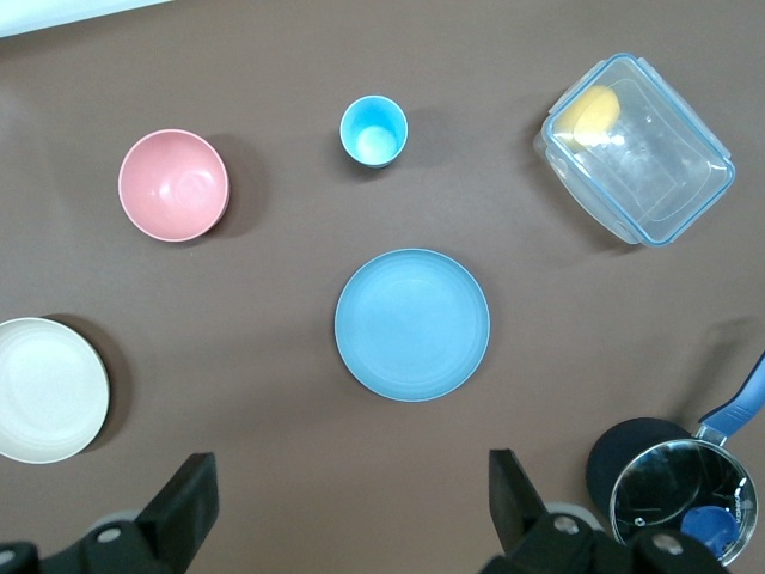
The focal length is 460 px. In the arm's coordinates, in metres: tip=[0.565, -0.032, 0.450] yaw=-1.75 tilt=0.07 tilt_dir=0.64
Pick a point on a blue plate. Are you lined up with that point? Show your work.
Blue plate: at (412, 310)
Where the gripper would land: (390, 310)
Error right in the picture: about 0.029 m
Error up in the picture: about -0.001 m
Picture right, in the arm's axes = (cos(yaw), sin(yaw)) = (cos(-1.75), sin(-1.75)) = (-0.178, -0.984)
Picture up, in the arm's axes = (-sin(yaw), cos(yaw)) = (0.984, -0.178)
Move = error right * picture right + error up * picture up = 0.029 * (-0.178, -0.984) + (-0.001) * (0.984, -0.178) = (-0.006, -0.028) m
New position = tip + move = (0.565, -0.032) + (-0.006, -0.028) = (0.559, -0.060) m
Distance to move = sqrt((-0.006)^2 + (-0.028)^2) = 0.029 m
Lined up (within 0.02 m)? 0.029 >= 0.02, so no
